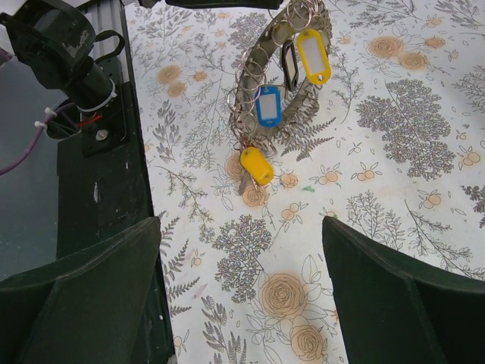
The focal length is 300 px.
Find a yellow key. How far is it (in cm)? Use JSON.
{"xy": [255, 163], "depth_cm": 29.2}
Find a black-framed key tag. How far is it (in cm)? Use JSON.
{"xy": [289, 53], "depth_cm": 24.8}
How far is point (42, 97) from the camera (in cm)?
51.3
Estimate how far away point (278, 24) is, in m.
0.23
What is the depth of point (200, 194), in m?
0.34
